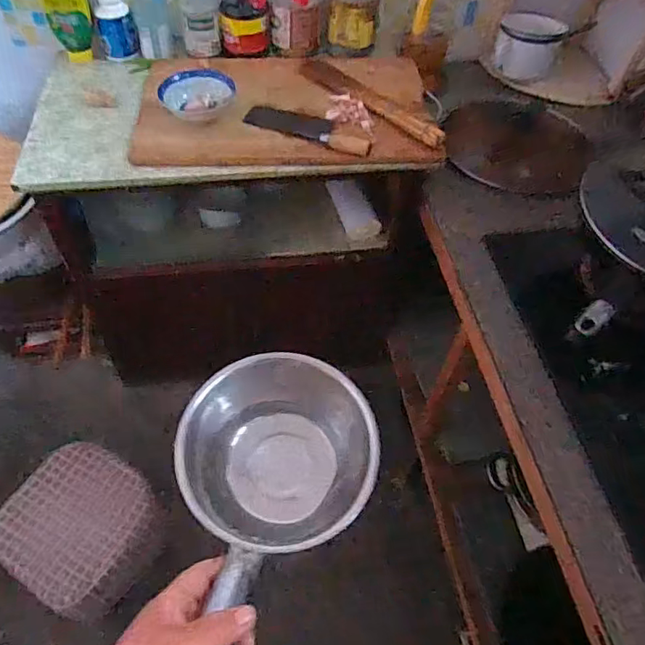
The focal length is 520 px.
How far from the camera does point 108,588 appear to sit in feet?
3.155

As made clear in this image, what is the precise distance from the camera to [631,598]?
627 mm

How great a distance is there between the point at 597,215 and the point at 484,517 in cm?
64.0

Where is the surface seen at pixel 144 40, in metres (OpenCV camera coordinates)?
(-0.398, -0.632, 1.115)

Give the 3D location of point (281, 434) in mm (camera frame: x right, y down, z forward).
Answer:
(-43, 113, 533)

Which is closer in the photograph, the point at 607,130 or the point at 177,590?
the point at 177,590

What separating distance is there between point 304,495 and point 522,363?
0.431 metres

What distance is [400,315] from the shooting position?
4.272ft

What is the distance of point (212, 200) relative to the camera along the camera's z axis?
117.7cm

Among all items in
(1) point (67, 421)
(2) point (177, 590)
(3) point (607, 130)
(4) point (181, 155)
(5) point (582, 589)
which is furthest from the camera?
(1) point (67, 421)

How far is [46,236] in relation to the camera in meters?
1.053

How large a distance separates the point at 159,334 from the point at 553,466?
0.918 metres

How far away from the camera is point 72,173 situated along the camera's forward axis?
89.0 centimetres

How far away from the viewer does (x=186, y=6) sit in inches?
42.91

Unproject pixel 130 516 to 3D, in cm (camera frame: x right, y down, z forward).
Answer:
(-37.7, 37.9, 101.3)

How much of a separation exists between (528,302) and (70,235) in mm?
918

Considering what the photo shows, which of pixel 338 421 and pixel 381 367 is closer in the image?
pixel 338 421

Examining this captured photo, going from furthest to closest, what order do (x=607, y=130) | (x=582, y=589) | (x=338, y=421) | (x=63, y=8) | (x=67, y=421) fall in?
1. (x=67, y=421)
2. (x=607, y=130)
3. (x=63, y=8)
4. (x=582, y=589)
5. (x=338, y=421)

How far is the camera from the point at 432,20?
1.105 meters

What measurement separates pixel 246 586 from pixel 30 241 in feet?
3.124

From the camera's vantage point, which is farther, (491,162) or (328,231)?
(328,231)

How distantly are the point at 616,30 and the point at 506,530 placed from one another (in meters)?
1.068

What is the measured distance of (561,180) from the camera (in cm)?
100.3
